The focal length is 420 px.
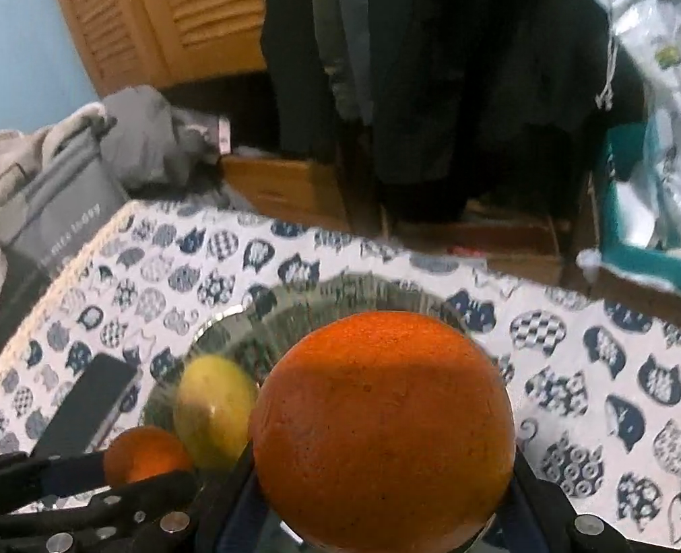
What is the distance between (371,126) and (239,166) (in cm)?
46.2

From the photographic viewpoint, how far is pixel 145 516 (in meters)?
0.129

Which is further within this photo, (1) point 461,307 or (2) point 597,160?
(2) point 597,160

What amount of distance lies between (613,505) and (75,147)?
709 millimetres

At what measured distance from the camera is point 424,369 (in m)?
0.085

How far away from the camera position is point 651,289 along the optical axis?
0.343m

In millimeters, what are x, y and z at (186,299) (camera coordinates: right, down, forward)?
(-154, 19, 394)

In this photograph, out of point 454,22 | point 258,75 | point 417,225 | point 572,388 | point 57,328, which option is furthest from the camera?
point 258,75

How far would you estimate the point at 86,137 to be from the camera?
20.01 inches

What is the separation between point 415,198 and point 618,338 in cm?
56.0

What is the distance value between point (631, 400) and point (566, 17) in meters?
0.408

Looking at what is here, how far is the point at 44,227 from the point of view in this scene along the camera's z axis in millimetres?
480

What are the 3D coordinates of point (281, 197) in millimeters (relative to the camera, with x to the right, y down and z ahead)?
(-130, -176, 901)

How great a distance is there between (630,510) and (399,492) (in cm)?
19.8

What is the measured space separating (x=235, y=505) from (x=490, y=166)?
59.6 centimetres

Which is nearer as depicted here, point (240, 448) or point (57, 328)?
point (240, 448)

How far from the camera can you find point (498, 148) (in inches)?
21.24

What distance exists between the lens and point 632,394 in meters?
0.214

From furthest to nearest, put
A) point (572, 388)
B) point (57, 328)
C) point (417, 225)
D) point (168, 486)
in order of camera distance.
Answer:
1. point (417, 225)
2. point (57, 328)
3. point (572, 388)
4. point (168, 486)

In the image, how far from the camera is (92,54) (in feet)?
2.831

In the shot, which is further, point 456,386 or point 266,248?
point 266,248

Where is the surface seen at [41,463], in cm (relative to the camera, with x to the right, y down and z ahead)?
(-15.0, 8.2, 14.9)

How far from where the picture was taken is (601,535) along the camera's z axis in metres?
0.057
